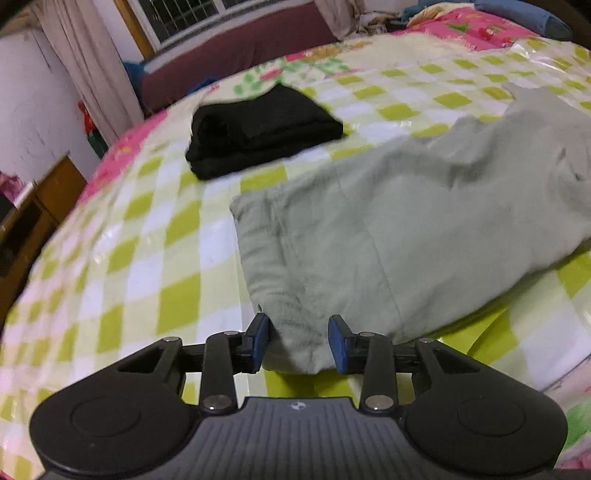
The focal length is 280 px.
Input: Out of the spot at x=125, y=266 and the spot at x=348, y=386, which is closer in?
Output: spot at x=348, y=386
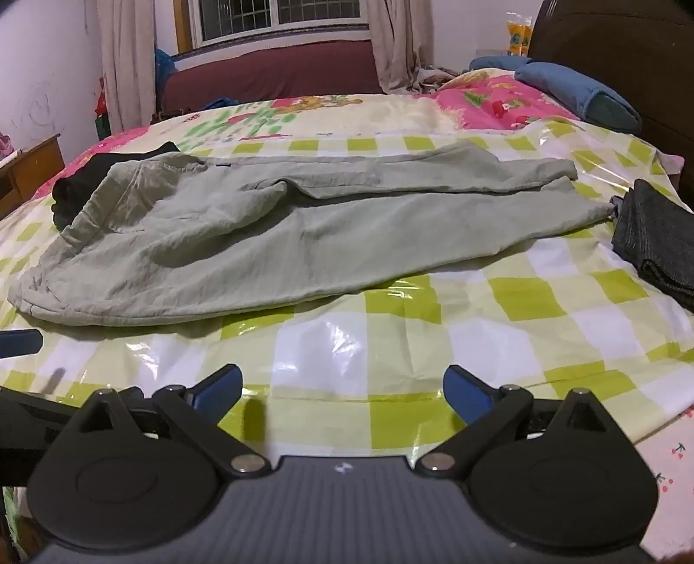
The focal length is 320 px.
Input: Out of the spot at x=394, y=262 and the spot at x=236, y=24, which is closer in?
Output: spot at x=394, y=262
